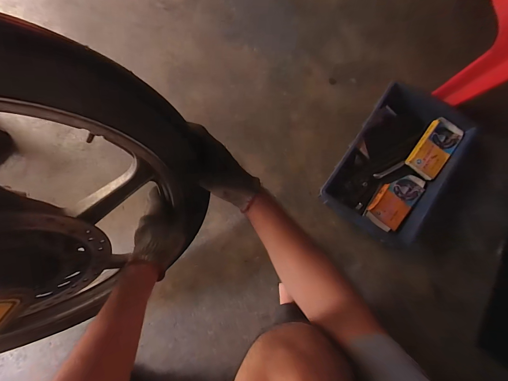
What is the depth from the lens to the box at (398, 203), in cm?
66.9
